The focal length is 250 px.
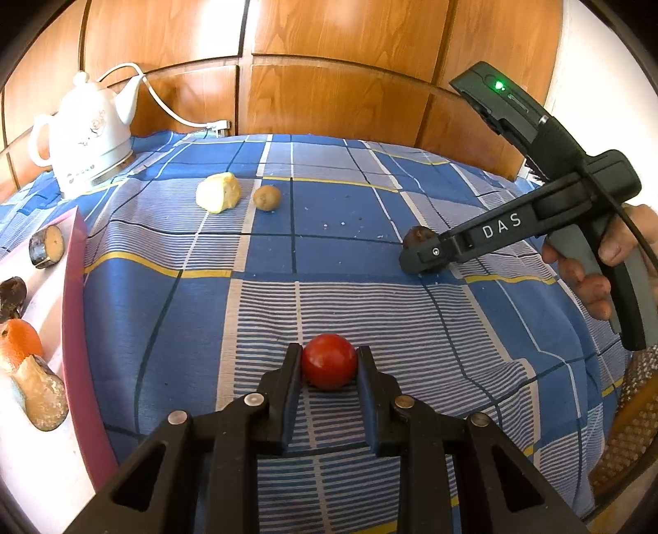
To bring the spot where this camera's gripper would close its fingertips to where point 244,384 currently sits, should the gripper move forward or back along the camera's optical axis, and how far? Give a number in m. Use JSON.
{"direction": "back", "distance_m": 0.023}

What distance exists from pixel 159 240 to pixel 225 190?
70 millimetres

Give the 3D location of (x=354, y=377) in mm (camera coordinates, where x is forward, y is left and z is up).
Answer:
(111, -13, -42)

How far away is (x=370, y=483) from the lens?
8.1 cm

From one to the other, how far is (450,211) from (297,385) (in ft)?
0.935

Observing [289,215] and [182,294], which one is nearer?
[182,294]

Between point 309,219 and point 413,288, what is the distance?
4.19 inches

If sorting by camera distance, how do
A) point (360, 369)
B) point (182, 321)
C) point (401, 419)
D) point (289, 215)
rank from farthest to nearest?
point (289, 215), point (182, 321), point (360, 369), point (401, 419)

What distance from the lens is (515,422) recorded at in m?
0.094

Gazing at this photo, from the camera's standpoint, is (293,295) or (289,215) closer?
(293,295)

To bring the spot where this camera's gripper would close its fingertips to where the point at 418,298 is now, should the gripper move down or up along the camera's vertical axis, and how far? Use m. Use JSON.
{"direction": "up", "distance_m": 0.027}

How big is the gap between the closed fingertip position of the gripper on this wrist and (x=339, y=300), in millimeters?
37

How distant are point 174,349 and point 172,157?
309 millimetres

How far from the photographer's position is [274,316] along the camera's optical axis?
0.139m

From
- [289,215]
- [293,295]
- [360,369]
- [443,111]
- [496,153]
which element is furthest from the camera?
[496,153]

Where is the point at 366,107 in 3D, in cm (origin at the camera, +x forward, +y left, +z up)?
(40.8, -7.9, 35.8)

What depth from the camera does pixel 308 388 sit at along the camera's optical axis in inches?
4.39

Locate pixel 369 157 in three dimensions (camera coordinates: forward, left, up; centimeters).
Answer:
(36.0, -6.7, 20.4)

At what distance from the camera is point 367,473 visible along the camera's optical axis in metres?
0.084

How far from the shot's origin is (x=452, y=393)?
4.50 inches

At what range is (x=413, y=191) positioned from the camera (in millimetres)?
296

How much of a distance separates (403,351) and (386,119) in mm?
491

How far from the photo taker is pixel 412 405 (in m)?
0.074

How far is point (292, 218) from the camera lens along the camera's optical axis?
0.213 metres

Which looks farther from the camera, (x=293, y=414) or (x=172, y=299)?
(x=172, y=299)

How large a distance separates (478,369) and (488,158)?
0.643 meters

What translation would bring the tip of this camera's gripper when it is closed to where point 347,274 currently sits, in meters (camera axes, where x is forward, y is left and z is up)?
(0.043, -0.014, 0.043)
